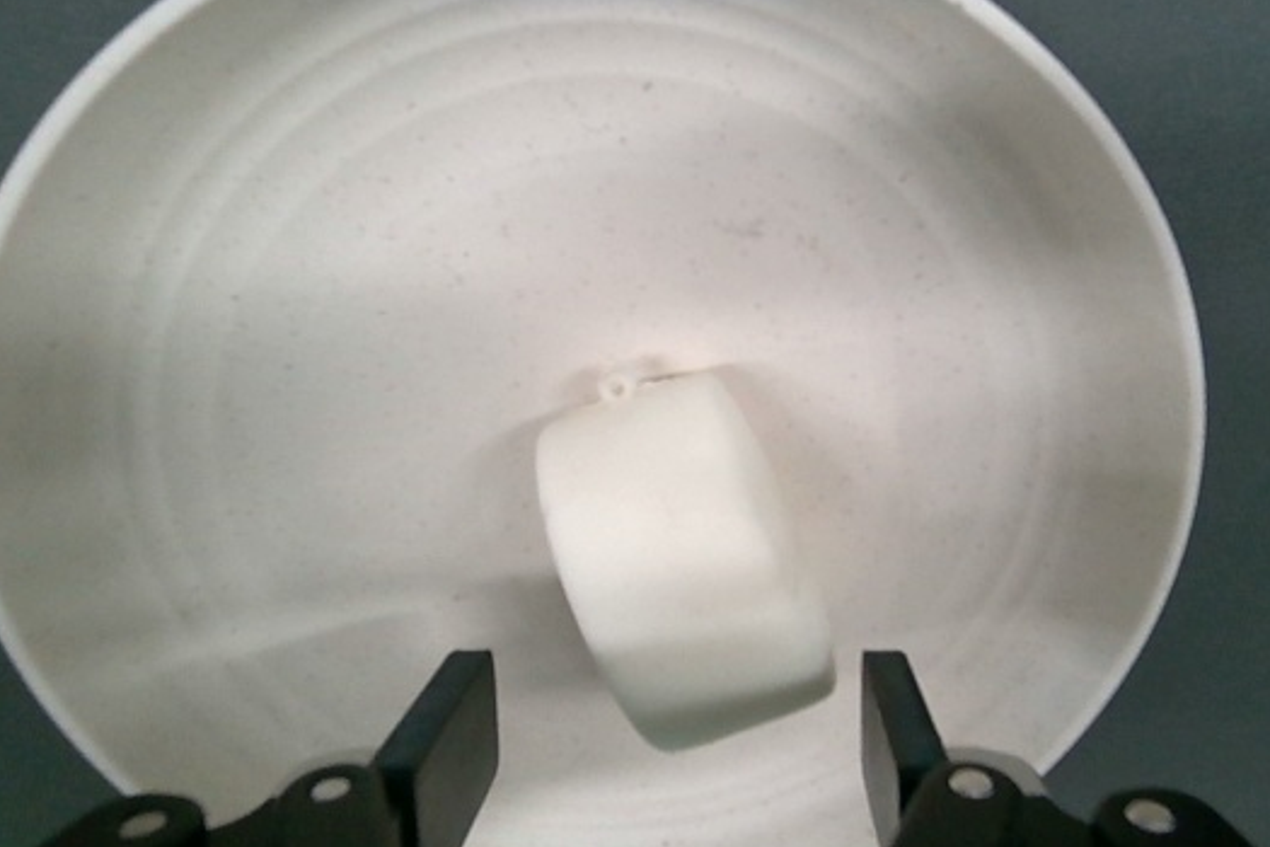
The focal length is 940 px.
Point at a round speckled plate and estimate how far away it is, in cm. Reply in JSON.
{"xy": [255, 279], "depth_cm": 15.5}
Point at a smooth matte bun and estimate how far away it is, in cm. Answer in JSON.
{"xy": [678, 582], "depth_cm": 14.1}
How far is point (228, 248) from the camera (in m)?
0.152
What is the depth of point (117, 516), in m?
0.163
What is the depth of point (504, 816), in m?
0.200
